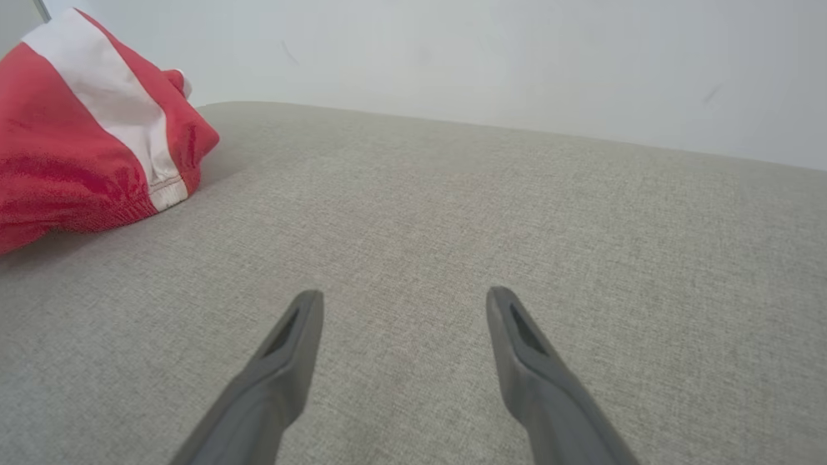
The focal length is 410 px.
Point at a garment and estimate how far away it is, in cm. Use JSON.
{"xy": [27, 160], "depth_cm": 21.6}
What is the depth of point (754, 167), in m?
0.245
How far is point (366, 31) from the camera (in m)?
0.551
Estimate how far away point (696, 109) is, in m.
0.409
